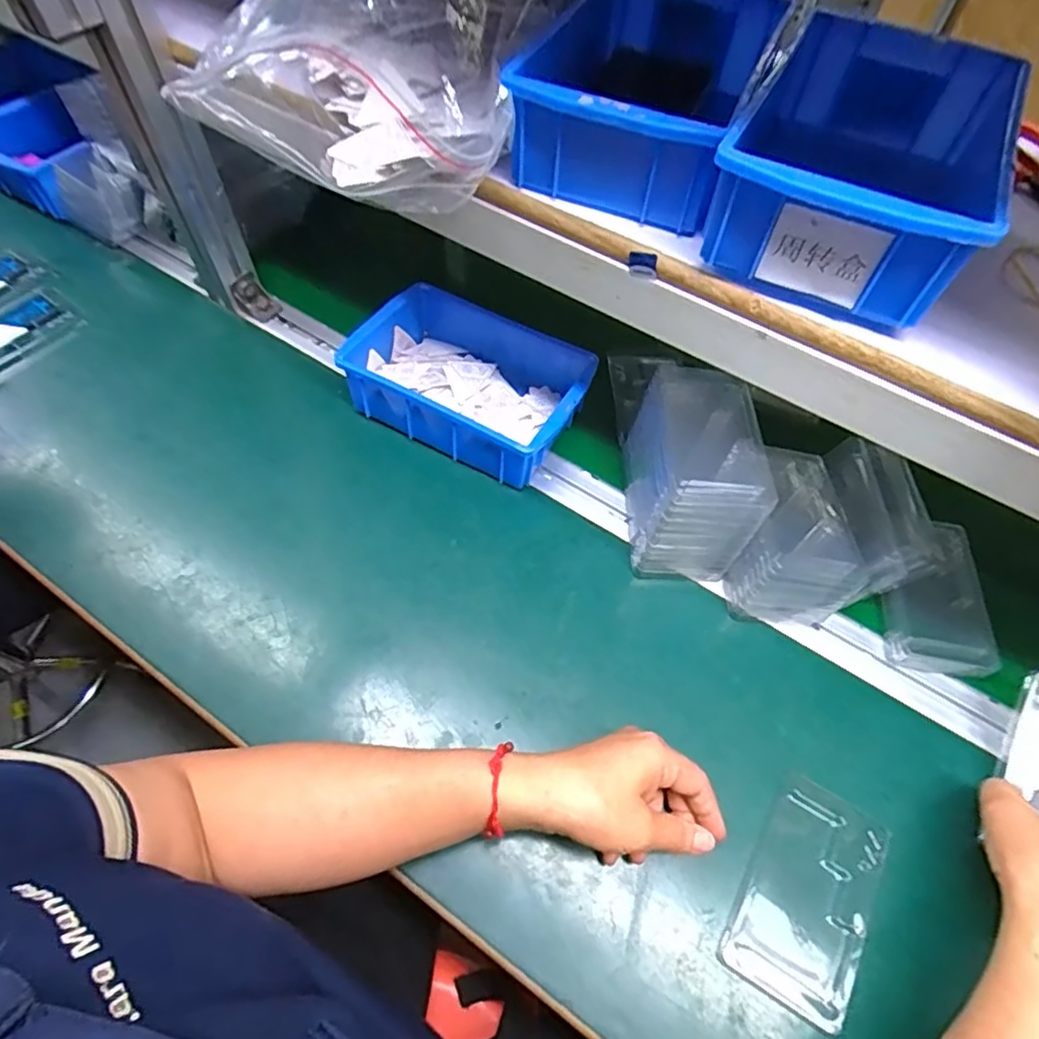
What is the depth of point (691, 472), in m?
0.461
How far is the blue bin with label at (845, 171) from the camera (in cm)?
35.4
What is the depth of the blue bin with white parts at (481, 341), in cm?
56.7
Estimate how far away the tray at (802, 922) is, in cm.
39.7
